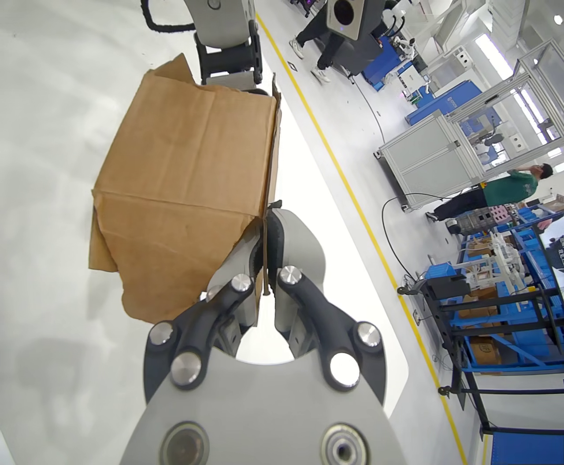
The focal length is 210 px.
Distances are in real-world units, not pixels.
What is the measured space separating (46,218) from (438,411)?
9.031 feet

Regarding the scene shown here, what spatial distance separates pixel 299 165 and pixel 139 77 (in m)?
0.349

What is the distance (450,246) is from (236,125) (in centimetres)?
518.5

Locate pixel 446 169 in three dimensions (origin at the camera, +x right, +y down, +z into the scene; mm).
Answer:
(2140, -722, 2489)

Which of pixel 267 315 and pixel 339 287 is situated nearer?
pixel 267 315

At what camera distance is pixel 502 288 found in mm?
1922

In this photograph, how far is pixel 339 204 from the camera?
1903 millimetres

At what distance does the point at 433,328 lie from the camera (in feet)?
7.110

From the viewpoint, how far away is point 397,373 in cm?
46.5

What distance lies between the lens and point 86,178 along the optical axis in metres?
0.250

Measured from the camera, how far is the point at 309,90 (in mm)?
2490

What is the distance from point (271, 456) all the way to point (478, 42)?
761.4 cm

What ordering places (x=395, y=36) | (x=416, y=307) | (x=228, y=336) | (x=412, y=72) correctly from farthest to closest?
(x=412, y=72) > (x=395, y=36) > (x=416, y=307) > (x=228, y=336)

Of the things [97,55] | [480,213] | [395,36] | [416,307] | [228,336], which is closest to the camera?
[228,336]

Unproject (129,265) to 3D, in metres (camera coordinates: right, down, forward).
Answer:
(-0.071, 0.019, 0.106)

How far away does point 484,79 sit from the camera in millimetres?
4181

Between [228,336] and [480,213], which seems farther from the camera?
[480,213]

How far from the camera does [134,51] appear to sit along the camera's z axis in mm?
349

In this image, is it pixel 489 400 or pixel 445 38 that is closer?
pixel 489 400

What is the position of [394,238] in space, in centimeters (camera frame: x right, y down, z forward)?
(138.1, 11.7, 237.4)

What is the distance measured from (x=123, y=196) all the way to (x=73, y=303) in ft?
0.619

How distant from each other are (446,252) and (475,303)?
7.248 feet

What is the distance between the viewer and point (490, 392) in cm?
194.8
